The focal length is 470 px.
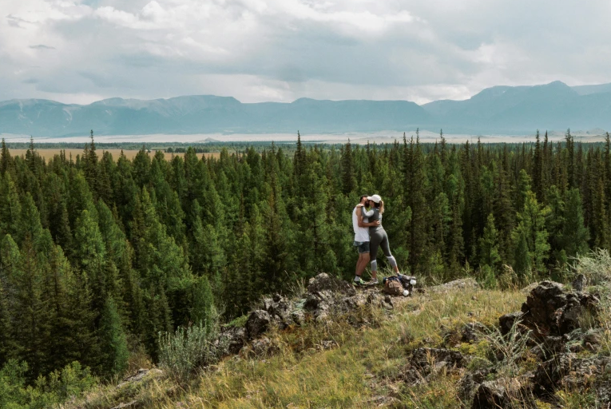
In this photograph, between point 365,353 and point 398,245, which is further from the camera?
point 398,245

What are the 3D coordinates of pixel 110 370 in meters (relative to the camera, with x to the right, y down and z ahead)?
(-22.93, 19.51, 55.12)

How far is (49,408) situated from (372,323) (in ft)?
37.1

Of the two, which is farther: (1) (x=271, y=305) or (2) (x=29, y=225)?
(2) (x=29, y=225)

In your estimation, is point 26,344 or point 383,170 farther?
point 383,170

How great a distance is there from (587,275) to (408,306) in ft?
13.9

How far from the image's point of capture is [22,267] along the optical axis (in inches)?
2186

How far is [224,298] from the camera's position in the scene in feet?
197

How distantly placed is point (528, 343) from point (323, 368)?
374 cm

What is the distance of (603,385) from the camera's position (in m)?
5.55

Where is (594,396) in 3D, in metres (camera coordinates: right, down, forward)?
(3.34, 2.22, 5.41)

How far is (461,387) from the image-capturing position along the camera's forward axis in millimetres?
6983

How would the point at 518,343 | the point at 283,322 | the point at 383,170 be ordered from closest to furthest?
1. the point at 518,343
2. the point at 283,322
3. the point at 383,170

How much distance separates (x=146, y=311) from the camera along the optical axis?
6226cm

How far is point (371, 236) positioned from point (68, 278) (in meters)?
55.7

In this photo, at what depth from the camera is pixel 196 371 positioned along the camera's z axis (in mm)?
11264

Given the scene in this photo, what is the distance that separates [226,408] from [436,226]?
2971 inches

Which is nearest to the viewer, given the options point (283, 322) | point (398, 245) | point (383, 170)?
point (283, 322)

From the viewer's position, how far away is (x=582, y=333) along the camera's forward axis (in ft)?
22.8

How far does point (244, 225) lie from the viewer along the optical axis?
78.7 m

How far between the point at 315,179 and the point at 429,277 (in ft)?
153

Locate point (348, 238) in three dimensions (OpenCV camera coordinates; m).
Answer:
(4.58, 3.61, 49.59)

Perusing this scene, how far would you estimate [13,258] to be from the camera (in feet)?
216
